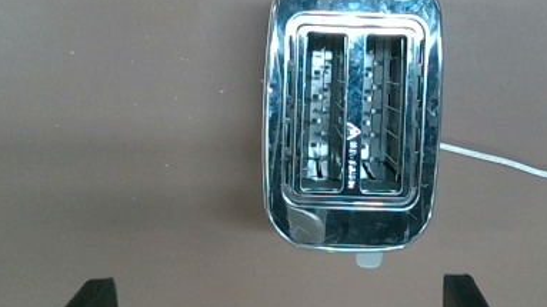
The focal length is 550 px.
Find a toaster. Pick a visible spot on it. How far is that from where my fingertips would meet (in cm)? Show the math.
Where the fingertips would meet: pixel (281, 286), depth ≈ 16.4 cm
Toaster: pixel (354, 110), depth ≈ 48.6 cm
Forward = object depth − fingertip depth = 48.6 − 16.4 = 32.2 cm
Right of the fingertips ≈ 4.3 cm
Down from the fingertips ≈ -3.7 cm
Distance = √(forward² + right² + down²) = √(32.2² + 4.3² + (-3.7)²) = 32.7 cm
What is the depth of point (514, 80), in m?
0.67
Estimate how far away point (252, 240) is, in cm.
66.9
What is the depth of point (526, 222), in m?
0.67
